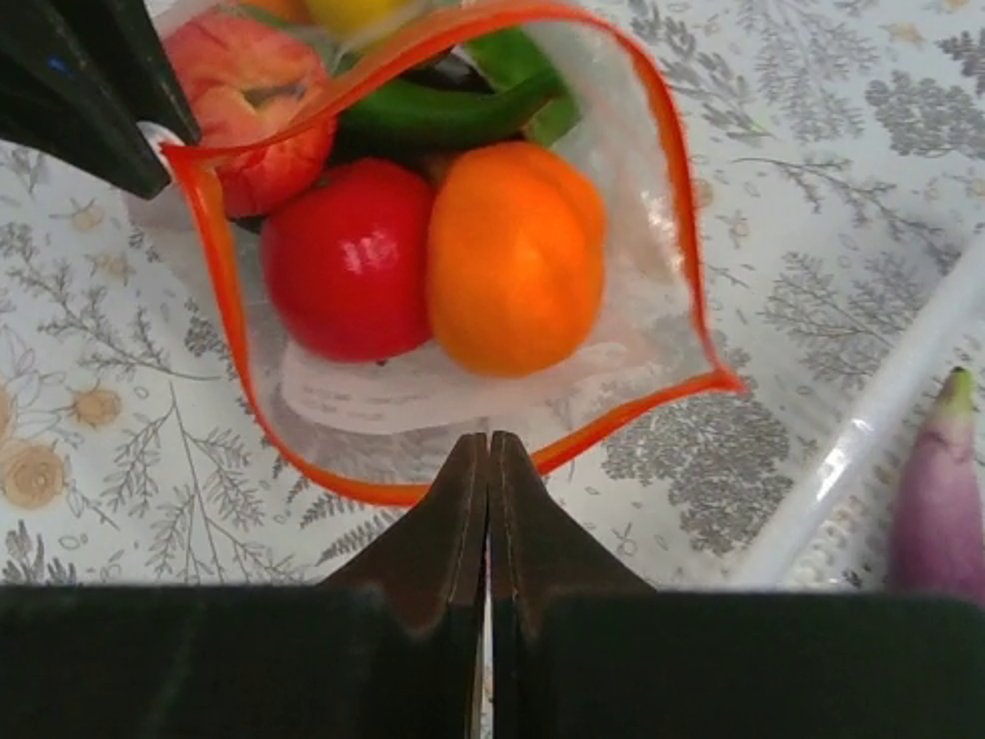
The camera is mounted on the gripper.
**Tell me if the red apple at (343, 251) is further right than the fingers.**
No

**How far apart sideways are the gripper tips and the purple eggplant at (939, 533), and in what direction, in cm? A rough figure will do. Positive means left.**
-19

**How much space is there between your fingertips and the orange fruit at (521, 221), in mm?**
122

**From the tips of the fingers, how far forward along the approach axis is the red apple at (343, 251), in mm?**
114

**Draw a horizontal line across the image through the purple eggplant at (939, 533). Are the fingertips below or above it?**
Above

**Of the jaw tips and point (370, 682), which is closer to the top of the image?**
The jaw tips

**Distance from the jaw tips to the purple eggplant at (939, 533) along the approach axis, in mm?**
75

